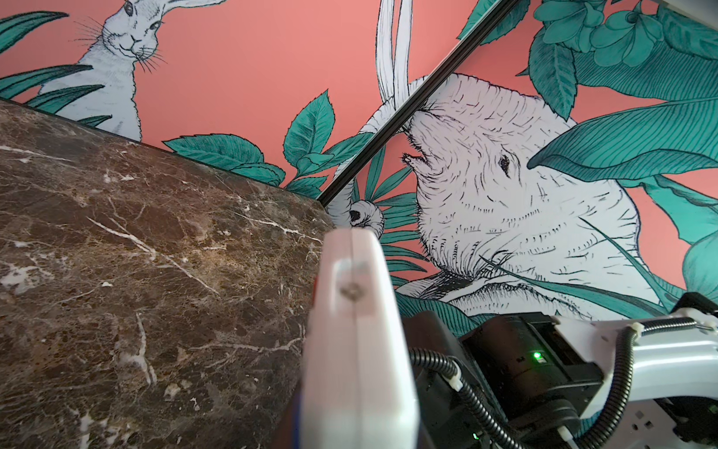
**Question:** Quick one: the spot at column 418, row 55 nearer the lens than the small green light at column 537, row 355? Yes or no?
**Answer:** No.

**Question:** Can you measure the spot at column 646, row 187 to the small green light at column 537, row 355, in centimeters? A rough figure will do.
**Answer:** 69 centimeters.

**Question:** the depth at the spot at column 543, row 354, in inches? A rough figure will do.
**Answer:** 10 inches.

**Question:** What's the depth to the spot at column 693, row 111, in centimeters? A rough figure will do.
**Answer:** 65 centimeters.

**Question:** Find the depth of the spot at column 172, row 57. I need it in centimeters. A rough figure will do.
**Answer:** 45 centimeters.

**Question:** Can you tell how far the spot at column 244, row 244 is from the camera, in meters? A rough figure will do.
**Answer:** 0.52 meters.

